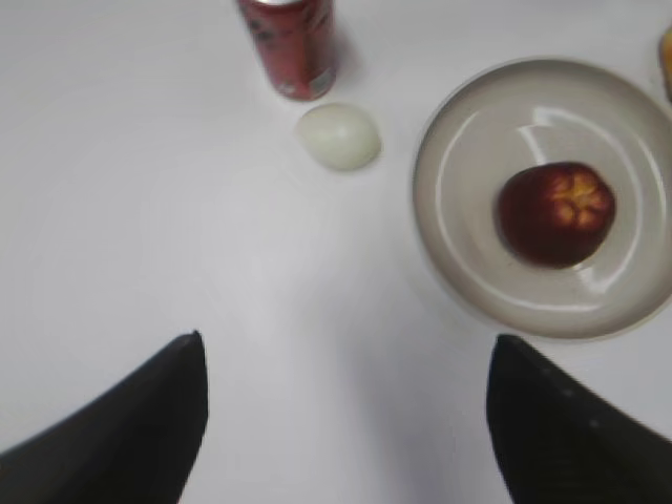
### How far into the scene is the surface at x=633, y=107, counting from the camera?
39.8cm

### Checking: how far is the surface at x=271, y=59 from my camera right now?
35.7cm

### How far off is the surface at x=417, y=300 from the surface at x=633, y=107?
22.1cm

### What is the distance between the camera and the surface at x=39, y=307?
40.0cm

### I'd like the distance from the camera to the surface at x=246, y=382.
39.7cm

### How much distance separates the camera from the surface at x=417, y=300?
40.6cm

